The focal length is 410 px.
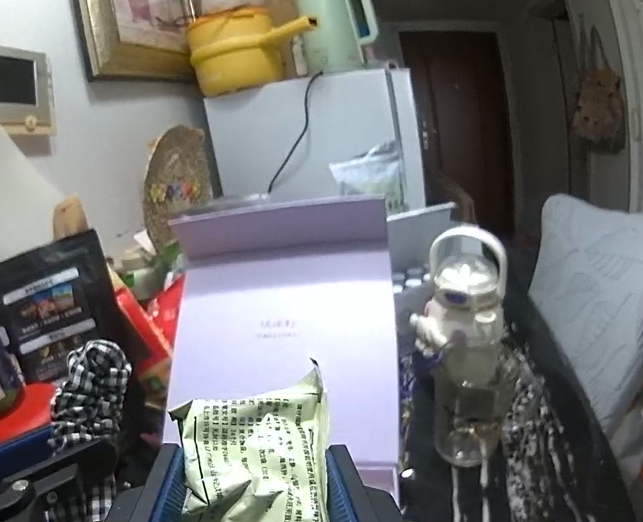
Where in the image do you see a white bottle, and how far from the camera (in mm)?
[462,298], 434 mm

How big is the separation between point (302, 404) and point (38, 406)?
0.289m

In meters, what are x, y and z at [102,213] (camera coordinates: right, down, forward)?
(-0.401, -0.104, 0.686)

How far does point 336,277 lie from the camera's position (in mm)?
407

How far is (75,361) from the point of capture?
0.155 meters

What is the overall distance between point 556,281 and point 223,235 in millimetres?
606

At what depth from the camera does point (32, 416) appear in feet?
0.849

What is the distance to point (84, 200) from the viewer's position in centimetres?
63.9

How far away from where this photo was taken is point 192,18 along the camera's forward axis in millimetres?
993

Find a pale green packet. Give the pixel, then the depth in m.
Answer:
[255, 483], 0.099 m

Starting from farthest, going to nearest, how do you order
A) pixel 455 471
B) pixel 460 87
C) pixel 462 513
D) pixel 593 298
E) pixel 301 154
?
1. pixel 460 87
2. pixel 301 154
3. pixel 593 298
4. pixel 455 471
5. pixel 462 513

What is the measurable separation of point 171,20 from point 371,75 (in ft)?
1.717

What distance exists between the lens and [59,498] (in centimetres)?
11.0

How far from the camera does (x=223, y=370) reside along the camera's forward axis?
372 millimetres

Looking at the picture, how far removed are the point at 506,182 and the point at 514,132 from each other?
1.575ft

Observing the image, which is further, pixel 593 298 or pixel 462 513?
pixel 593 298

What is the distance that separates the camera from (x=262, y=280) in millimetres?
419

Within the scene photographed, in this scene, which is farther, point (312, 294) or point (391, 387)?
point (312, 294)

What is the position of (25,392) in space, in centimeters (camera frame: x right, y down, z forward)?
(-27.1, 11.1, 29.0)
